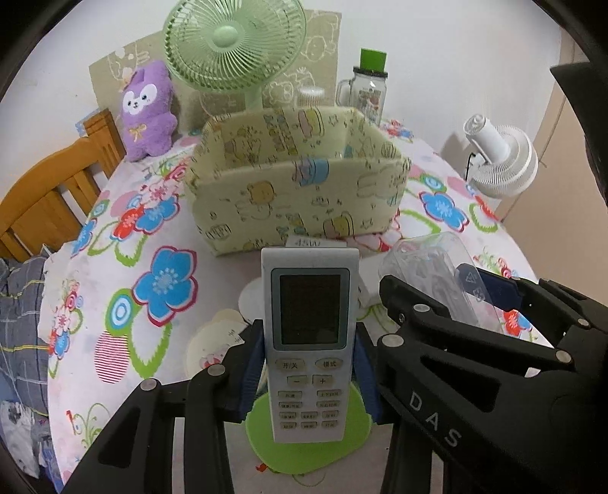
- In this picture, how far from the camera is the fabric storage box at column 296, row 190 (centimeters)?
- 18 centimeters
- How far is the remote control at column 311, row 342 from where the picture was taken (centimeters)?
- 10 centimeters
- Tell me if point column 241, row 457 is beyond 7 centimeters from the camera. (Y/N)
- Y
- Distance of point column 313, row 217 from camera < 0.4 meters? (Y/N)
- Y
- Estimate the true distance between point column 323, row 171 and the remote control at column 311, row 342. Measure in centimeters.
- 12 centimeters
